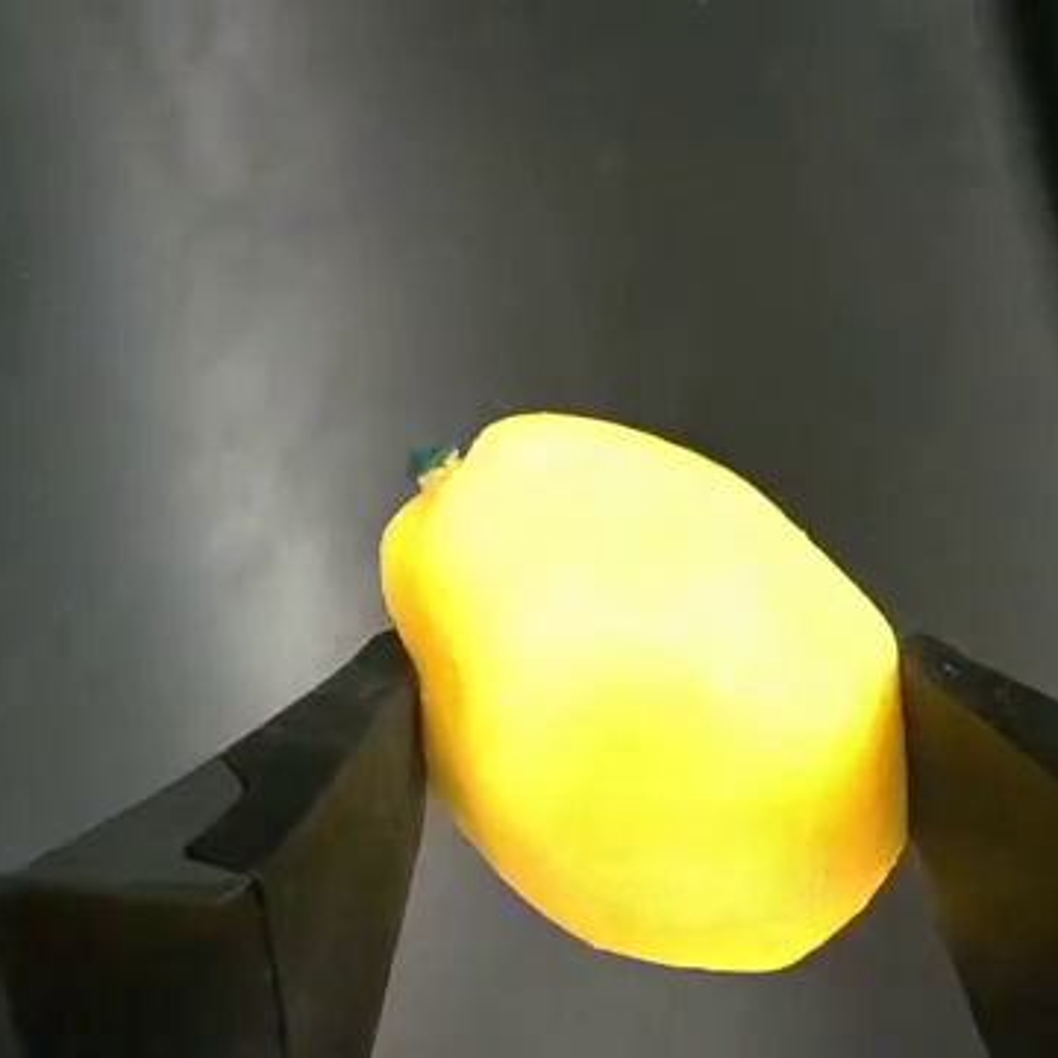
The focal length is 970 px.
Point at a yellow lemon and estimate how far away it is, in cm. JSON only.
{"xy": [648, 645], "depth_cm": 8.9}
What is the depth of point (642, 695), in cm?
8.8
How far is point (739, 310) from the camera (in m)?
0.251
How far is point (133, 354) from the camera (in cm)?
24.1
